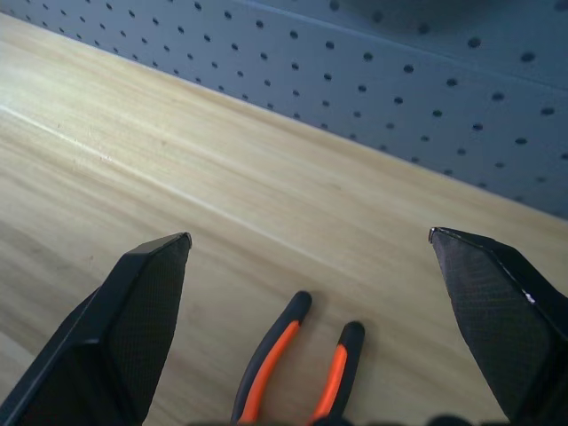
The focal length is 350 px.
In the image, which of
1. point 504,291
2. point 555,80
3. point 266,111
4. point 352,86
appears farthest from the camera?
point 266,111

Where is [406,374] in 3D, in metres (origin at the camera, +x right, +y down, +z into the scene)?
(0.070, 0.088, 0.188)

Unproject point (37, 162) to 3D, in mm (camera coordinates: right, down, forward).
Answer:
(-193, -40, 276)

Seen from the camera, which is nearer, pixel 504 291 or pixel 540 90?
pixel 504 291

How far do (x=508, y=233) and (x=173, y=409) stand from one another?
23.6cm

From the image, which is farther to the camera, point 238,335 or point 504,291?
point 238,335

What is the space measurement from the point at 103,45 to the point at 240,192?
0.687 ft

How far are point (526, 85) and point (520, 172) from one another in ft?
0.216

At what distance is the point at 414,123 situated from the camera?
0.745 feet

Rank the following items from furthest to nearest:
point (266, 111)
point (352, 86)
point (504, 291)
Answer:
point (266, 111)
point (352, 86)
point (504, 291)

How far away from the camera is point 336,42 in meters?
0.205

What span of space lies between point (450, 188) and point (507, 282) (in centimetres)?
19.6

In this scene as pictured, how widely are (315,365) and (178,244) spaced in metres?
0.131

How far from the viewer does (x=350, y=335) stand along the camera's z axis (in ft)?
0.622

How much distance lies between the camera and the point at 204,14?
0.768 feet

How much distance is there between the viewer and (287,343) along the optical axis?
18.9cm

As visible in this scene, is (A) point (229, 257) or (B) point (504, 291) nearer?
(B) point (504, 291)

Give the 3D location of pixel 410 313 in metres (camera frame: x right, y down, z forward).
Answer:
(0.078, 0.060, 0.205)

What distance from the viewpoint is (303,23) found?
0.205 m

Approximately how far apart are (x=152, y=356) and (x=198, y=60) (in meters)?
0.253

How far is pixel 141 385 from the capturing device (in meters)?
0.071

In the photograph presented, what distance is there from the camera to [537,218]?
9.28 inches

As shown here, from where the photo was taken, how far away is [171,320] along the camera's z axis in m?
0.089
